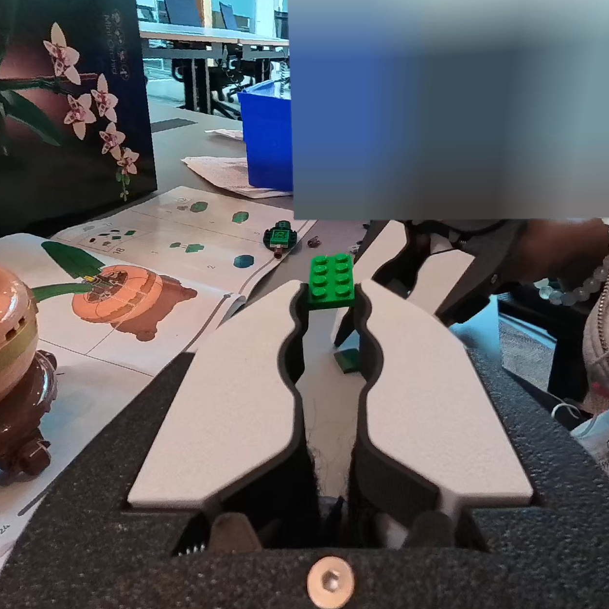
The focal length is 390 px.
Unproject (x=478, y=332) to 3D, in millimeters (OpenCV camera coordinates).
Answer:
(134, 22, 289)

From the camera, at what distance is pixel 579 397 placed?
0.49m

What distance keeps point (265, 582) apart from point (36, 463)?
0.16 m

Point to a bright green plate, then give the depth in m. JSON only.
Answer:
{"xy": [331, 280], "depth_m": 0.137}

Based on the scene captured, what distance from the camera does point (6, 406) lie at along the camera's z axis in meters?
0.17

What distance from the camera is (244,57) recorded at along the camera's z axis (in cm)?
318.0

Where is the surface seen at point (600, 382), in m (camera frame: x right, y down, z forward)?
(0.198, 0.052, 0.246)

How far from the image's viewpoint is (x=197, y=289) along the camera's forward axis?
27.8 centimetres

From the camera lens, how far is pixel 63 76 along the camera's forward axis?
320 mm

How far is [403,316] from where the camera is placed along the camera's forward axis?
0.344ft

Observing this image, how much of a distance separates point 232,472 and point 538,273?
269 mm

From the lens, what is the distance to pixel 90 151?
362mm

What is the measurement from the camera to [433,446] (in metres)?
0.07

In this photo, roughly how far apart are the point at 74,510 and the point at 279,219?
1.260ft
